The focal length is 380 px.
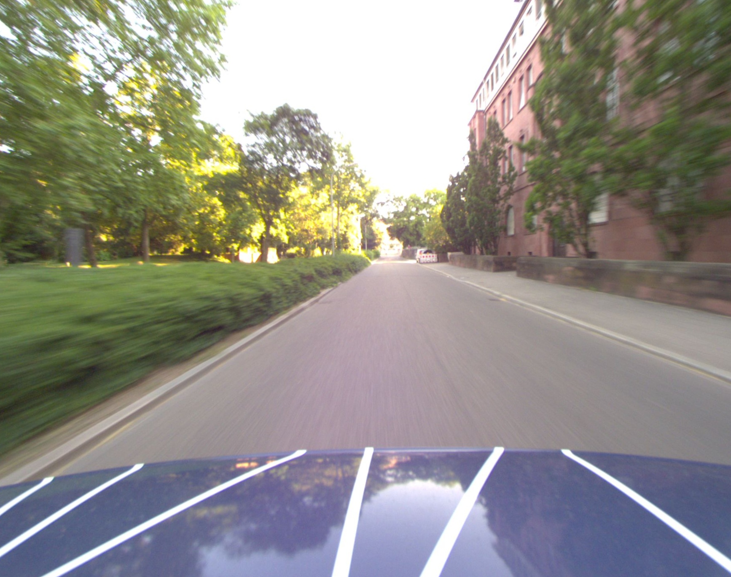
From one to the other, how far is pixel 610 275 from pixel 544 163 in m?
4.78

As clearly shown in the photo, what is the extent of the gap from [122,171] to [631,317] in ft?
77.0

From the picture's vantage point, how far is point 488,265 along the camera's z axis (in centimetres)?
2506

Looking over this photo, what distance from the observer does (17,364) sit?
3.25 m

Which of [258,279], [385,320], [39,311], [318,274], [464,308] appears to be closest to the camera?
[39,311]

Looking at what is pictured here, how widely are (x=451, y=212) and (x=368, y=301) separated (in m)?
25.2

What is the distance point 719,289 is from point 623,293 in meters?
3.11

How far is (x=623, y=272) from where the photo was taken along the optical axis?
10747 mm

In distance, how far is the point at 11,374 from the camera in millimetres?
3210

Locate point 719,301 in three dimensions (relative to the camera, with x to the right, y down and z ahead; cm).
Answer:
(704, 25, 758)

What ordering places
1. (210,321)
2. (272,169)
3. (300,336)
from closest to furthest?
(210,321), (300,336), (272,169)

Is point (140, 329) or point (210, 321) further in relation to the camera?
point (210, 321)

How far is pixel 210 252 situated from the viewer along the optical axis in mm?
57215

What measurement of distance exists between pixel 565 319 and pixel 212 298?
774 cm

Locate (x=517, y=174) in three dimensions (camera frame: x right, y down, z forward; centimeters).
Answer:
(1066, -800, 2615)

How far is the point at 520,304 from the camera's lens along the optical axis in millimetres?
11557

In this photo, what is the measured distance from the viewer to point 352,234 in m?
67.9

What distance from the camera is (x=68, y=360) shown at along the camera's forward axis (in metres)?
3.81

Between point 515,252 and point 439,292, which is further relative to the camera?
point 515,252

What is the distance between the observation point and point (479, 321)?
30.7ft

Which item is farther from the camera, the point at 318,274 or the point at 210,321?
the point at 318,274

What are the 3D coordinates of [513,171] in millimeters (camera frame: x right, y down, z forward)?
(10436, -8253, 26225)

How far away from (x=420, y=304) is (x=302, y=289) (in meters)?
4.14
